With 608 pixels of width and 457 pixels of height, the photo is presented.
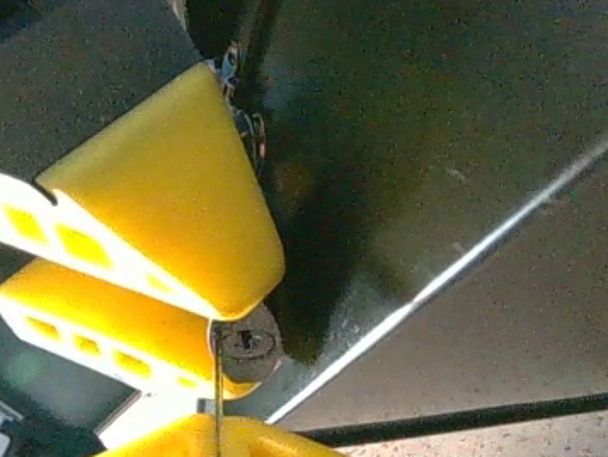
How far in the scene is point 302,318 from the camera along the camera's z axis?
13.1cm

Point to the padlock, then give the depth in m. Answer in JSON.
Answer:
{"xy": [254, 340], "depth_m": 0.132}

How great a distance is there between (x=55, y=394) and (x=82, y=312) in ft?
2.08

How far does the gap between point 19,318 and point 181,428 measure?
8.3 cm

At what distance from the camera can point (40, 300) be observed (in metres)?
0.14

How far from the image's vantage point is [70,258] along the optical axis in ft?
0.37

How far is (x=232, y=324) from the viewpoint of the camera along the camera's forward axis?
12.8 centimetres

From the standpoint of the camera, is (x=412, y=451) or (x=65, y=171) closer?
(x=65, y=171)

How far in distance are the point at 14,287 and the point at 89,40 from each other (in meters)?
0.06

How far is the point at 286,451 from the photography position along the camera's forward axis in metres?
0.08

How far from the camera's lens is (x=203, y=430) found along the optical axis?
0.277ft

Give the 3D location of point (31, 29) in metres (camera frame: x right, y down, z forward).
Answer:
(-0.049, -0.036, 0.113)

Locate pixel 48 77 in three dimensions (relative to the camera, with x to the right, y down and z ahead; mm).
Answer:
(-43, -26, 108)

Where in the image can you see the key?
(218,406)

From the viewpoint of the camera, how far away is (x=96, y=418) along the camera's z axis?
73.1 cm

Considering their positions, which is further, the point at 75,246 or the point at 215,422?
the point at 75,246

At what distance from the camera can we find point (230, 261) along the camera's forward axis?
0.363 feet

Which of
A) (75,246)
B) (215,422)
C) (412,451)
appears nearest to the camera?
(215,422)

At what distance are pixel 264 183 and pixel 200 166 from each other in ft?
0.10
